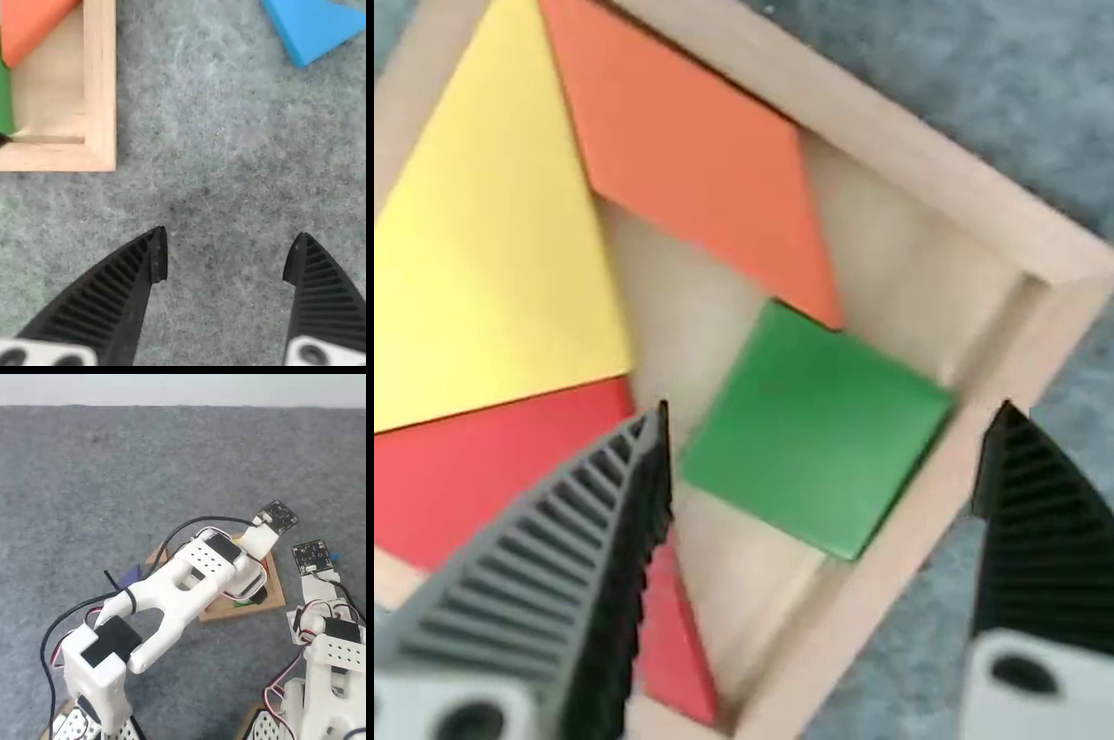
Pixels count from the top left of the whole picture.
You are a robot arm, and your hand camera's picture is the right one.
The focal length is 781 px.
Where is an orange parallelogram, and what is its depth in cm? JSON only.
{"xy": [692, 151], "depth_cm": 12.8}
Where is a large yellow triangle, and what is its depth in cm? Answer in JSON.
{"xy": [459, 291], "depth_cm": 13.2}
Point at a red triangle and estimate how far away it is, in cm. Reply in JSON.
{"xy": [424, 470], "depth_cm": 13.8}
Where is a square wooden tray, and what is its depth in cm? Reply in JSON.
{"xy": [1064, 279], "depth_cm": 13.2}
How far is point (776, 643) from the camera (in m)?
0.151
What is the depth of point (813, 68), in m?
0.126
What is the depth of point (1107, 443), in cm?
14.6
